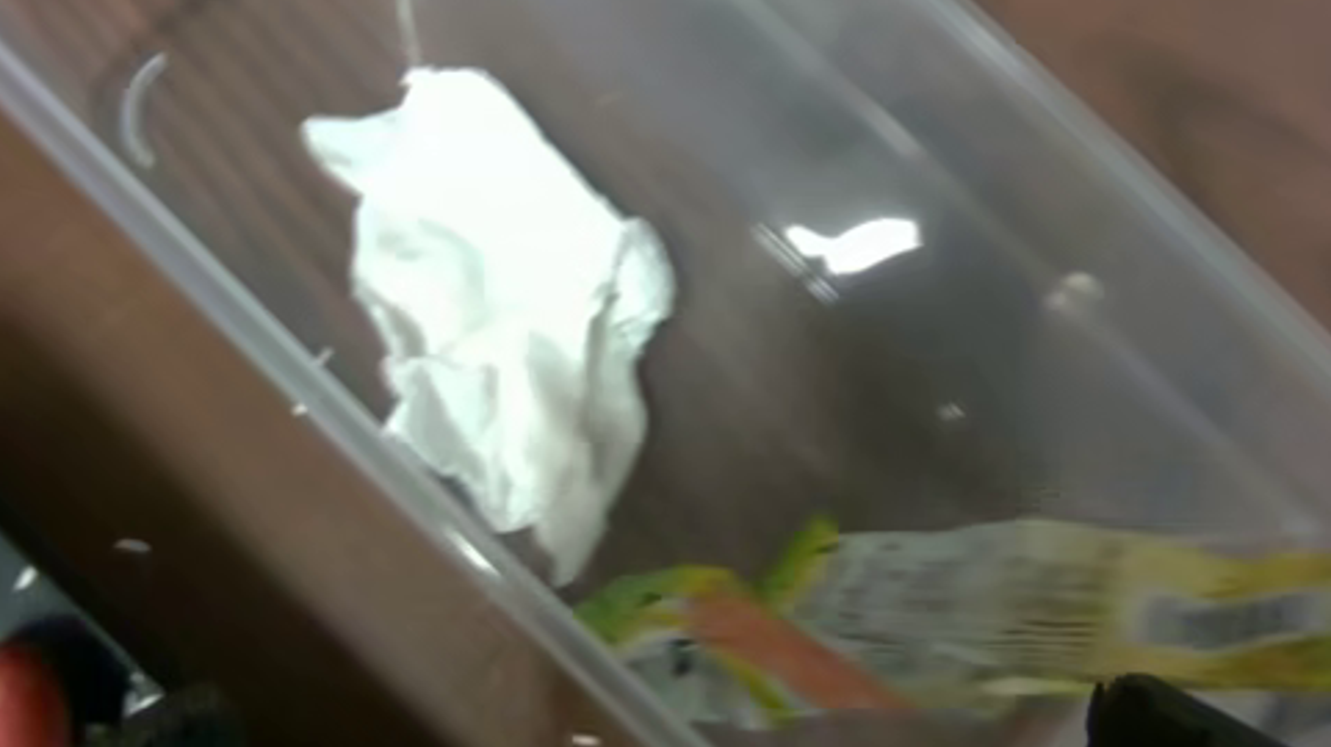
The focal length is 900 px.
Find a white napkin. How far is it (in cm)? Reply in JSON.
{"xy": [510, 275], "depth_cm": 22.1}
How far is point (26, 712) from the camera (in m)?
0.173
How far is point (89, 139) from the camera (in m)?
0.229
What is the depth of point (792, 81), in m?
0.260
